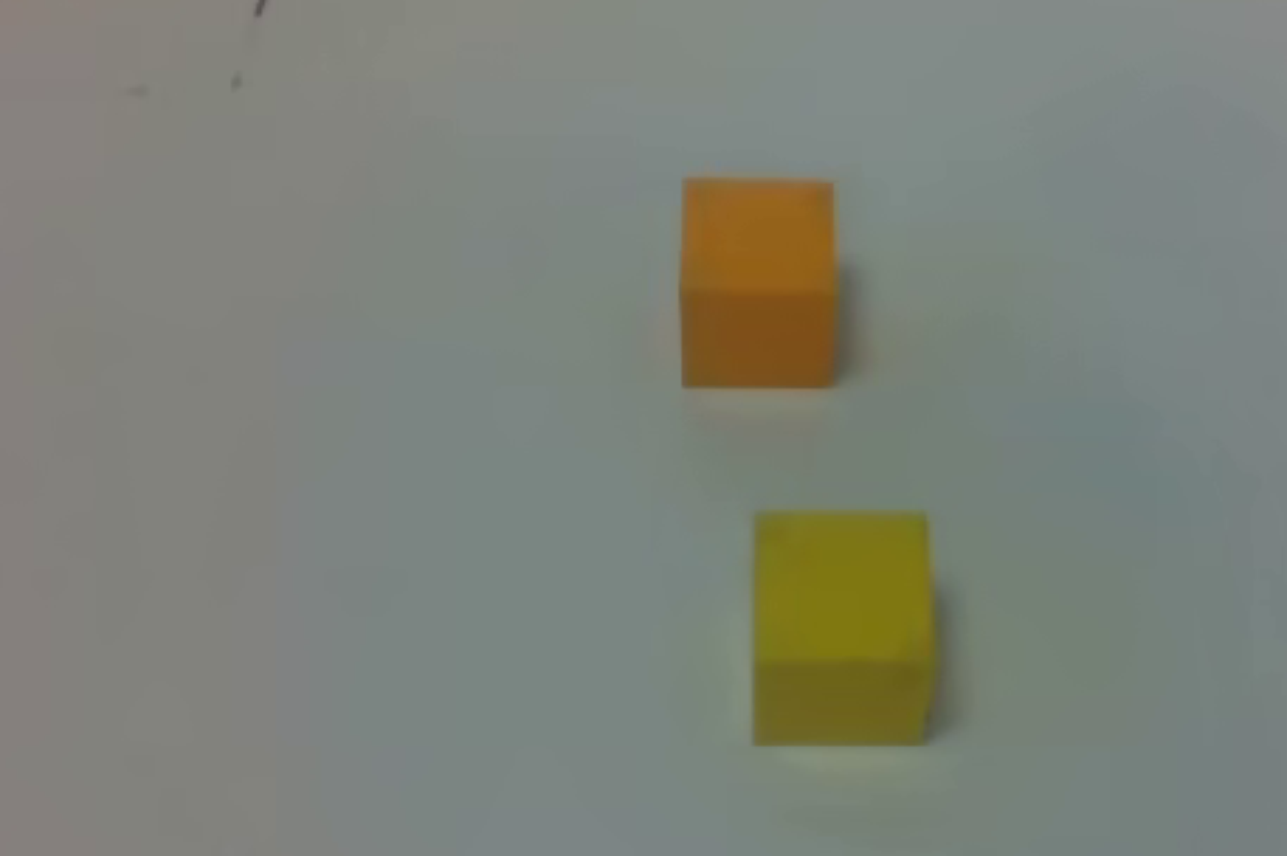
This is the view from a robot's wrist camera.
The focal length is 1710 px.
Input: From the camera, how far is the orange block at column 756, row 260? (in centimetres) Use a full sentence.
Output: The orange block at column 756, row 260 has a depth from the camera of 45.0 centimetres.
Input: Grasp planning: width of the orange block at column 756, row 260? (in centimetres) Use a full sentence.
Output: The true width of the orange block at column 756, row 260 is 4.0 centimetres.
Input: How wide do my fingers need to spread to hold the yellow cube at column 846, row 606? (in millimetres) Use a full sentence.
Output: Side to side, the width of the yellow cube at column 846, row 606 is about 40 millimetres.
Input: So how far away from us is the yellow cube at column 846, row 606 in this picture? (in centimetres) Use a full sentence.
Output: The estimated depth of the yellow cube at column 846, row 606 from the camera is 38.4 centimetres.
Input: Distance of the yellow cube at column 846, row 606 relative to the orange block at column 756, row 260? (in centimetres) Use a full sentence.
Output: Measured in 3D, the distance from the orange block at column 756, row 260 to the yellow cube at column 846, row 606 is 11.2 centimetres.
